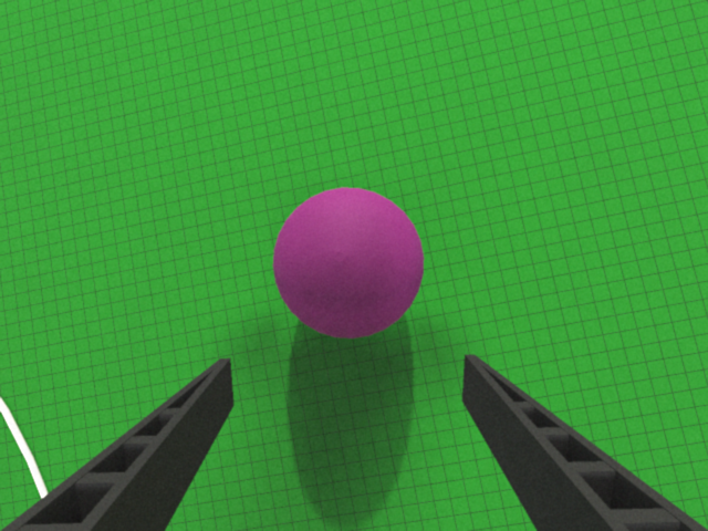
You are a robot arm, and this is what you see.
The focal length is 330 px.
does the tool need to go right to center on the point at <518, 301>
A: Yes
B: No
Answer:
A
How far are you from the ball at pixel <349, 262>? Measure from the fingertips.
A: 0.015 meters
B: 0.024 meters
C: 0.039 meters
D: 0.009 meters
Answer:
C
How far to go forward till I'm level with the point at <637, 47>?
A: 0.158 meters
B: 0.091 meters
Answer:
B
In the direction the fingers point, how far is the point at <471, 336> ahead of the jaws?
A: 0.064 meters
B: 0.043 meters
C: 0.143 meters
D: 0.096 meters
Answer:
A
how far do I still have to push forward to be even with the point at <518, 301>
A: 0.023 meters
B: 0.066 meters
C: 0.113 meters
D: 0.039 meters
Answer:
B
Give the up/down error between the gripper's forward axis and the point at <518, 301>, measured in the wrist camera view.
Answer:
up 0.007 meters
Tell me whether the point at <637, 47> is above or below the gripper axis in the wrist view, and how far.
A: down 0.141 meters
B: up 0.141 meters
Answer:
B
